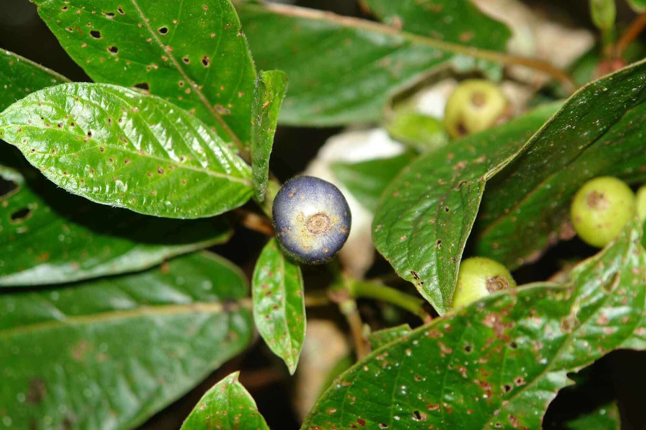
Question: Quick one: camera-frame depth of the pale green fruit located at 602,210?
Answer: 9.8 cm

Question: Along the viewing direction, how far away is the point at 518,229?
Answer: 10.1 cm

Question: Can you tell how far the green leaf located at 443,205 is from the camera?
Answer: 8.7 cm

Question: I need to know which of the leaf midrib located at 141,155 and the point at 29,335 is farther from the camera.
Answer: the point at 29,335

